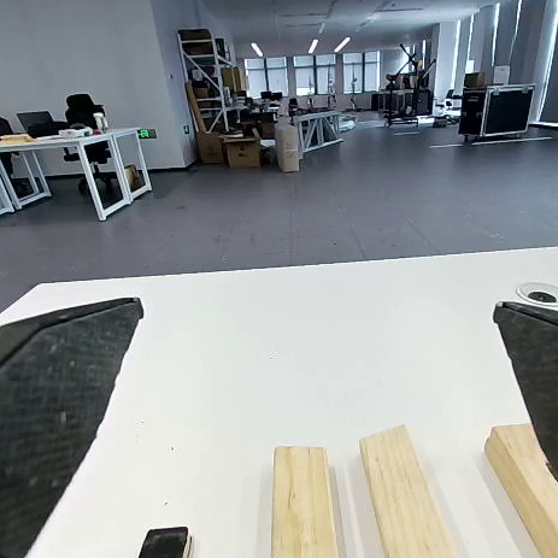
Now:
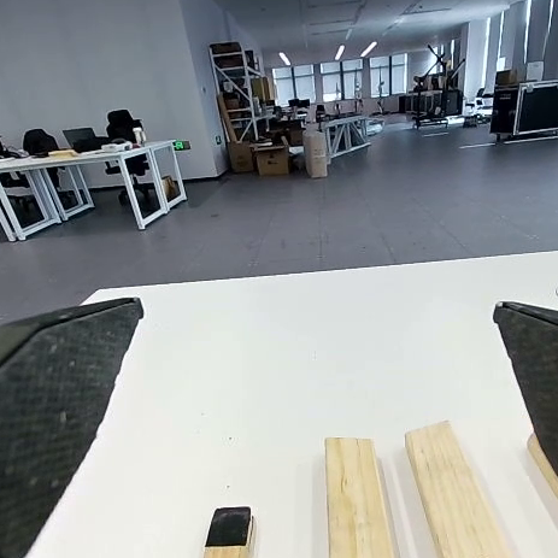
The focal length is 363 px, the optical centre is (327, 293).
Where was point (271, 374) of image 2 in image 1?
[223, 377]
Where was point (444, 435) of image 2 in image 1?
[400, 441]
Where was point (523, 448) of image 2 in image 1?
[480, 453]
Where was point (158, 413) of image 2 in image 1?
hidden
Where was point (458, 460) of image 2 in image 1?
[413, 469]
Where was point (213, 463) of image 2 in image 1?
[152, 477]
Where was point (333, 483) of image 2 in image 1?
[280, 498]
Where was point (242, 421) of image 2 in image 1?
[188, 429]
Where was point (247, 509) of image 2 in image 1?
[184, 529]
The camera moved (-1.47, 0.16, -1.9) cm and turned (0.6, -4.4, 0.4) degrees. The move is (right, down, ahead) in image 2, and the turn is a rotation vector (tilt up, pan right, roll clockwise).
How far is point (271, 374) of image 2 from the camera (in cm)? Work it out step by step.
Same point in image 1: (223, 377)
Lens distortion: small
Corrected for the turn = (223, 377) rotated by (-0.6, 4.4, -0.4) degrees = (253, 380)
Parallax in x = 253 - 271 = -18 px
Pixels from centre = 253 - 327 = -74 px
Depth = (focal length × move right - pixels from centre × move ahead) / parallax = (363 × (-1.47) - (-74) × (-1.9)) / (-18) = (-533.61 - 140.6) / (-18) = -674.21 / (-18) = 37.5 cm
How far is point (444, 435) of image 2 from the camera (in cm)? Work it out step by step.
Same point in image 1: (400, 441)
Lens distortion: small
Corrected for the turn = (400, 441) rotated by (-0.6, 4.4, -0.4) degrees = (431, 448)
Parallax in x = 431 - 444 = -13 px
Pixels from centre = 431 - 327 = 104 px
Depth = (focal length × move right - pixels from centre × move ahead) / parallax = (363 × (-1.47) - 104 × (-1.9)) / (-13) = (-533.61 - (-197.6)) / (-13) = -336.01 / (-13) = 25.8 cm
